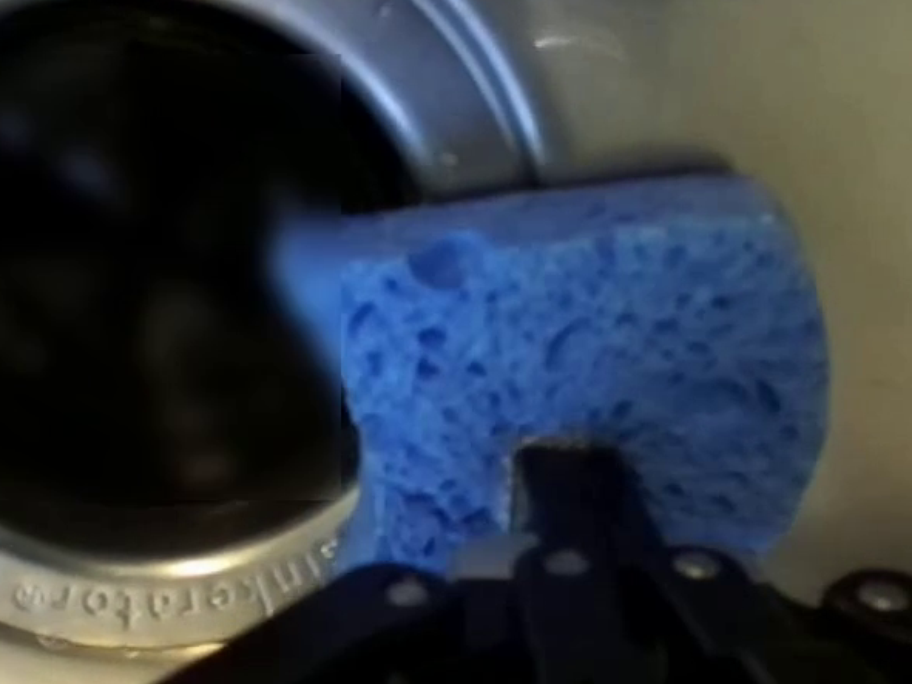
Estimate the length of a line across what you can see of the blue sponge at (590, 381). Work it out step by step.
True span ~ 6.6 cm
Opposite edges: (351, 409), (828, 354)
Apparent span = sqrt((828 - 351)**2 + (409 - 354)**2) = 480 px
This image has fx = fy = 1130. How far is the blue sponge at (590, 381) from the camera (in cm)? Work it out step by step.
Distance from the camera = focal length * true span / apparent span = 1130 * 6.6 / 480 = 15.5 cm
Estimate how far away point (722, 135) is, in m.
0.160
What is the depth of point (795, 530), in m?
0.186
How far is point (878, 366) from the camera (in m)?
0.176
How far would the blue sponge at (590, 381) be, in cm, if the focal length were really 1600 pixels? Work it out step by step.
Distance from the camera = focal length * true span / apparent span = 1600 * 6.6 / 480 = 22.0 cm
